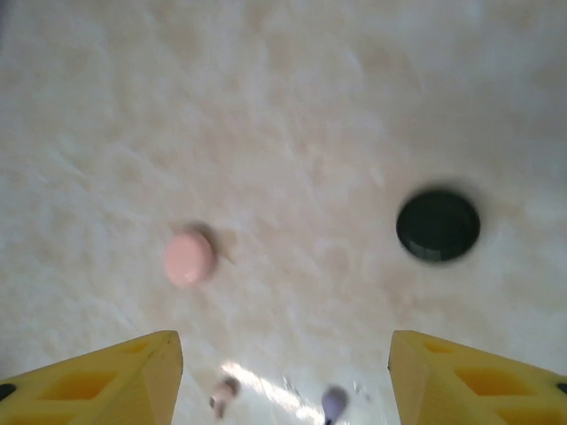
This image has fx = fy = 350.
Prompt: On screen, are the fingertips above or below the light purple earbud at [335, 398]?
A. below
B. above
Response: B.

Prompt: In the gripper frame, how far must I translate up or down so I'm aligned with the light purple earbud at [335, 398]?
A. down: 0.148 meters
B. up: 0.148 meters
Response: A.

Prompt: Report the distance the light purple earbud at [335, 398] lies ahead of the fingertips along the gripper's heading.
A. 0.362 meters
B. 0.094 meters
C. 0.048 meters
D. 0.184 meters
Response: B.

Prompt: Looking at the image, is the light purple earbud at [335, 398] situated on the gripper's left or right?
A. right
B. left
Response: A.

